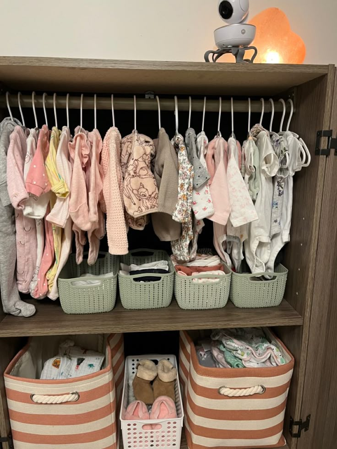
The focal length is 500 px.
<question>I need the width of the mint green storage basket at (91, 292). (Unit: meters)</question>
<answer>0.20 meters.</answer>
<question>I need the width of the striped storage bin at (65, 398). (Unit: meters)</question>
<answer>0.33 meters.</answer>
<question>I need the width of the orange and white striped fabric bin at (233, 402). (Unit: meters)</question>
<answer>0.31 meters.</answer>
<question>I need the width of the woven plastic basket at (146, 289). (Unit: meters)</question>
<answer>0.18 meters.</answer>
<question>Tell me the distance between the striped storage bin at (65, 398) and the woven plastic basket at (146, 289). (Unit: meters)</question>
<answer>0.38 meters.</answer>
